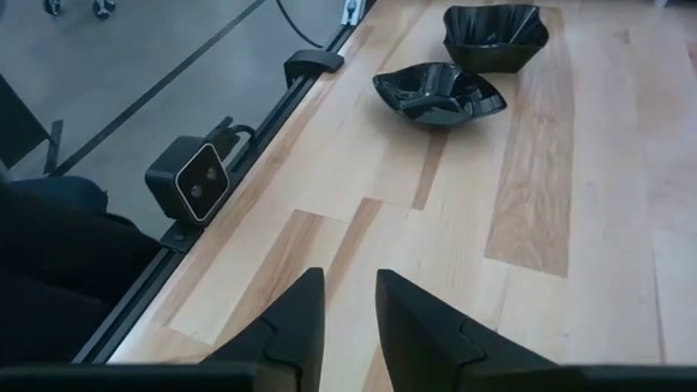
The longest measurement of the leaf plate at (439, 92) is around 9.7 cm.
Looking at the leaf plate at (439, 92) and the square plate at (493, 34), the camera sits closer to the leaf plate.
